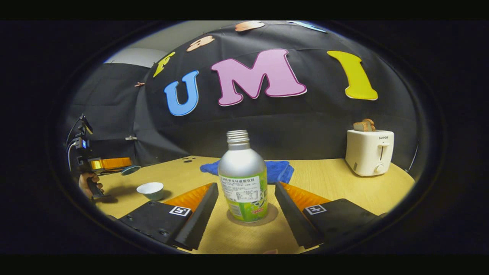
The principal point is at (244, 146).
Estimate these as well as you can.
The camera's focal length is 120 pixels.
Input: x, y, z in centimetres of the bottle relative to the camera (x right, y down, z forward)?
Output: -0.3, 4.8, 14.4
